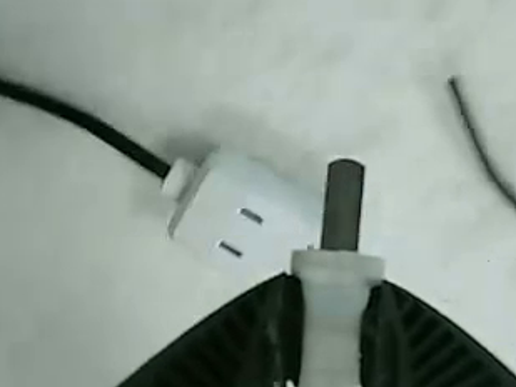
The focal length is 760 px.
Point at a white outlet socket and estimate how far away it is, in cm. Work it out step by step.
Position in the image: (221, 217)
Opposite edges: (227, 270), (253, 159)
Span in pixels = √((253 − 227)² + (270 − 159)²) = 114 px
Physical span ≈ 3.5 cm
Distance = focal length × physical span ÷ span in pixels = 760 × 3.5 ÷ 114 = 23.3 cm
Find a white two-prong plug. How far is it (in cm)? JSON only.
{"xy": [329, 317], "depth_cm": 13.5}
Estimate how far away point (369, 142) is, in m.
0.236
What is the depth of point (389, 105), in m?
0.233
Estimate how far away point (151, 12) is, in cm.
21.9
